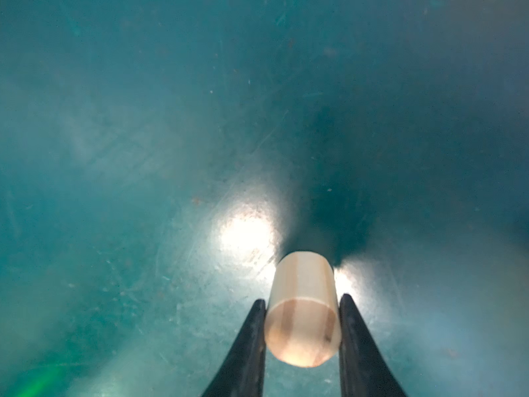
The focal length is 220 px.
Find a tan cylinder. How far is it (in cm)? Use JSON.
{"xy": [302, 327], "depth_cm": 7.9}
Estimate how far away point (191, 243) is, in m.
0.114
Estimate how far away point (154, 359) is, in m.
0.137
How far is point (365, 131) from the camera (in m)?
0.093
